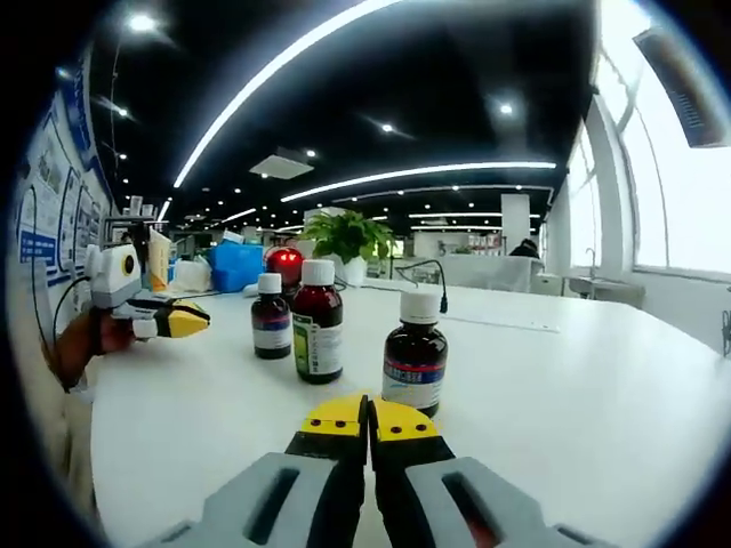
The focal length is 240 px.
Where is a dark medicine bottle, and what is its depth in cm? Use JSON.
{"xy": [415, 354], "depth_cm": 15.4}
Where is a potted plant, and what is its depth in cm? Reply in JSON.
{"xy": [348, 236], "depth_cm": 92.6}
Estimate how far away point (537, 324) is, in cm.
41.1
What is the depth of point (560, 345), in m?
0.290
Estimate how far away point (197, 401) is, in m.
0.149
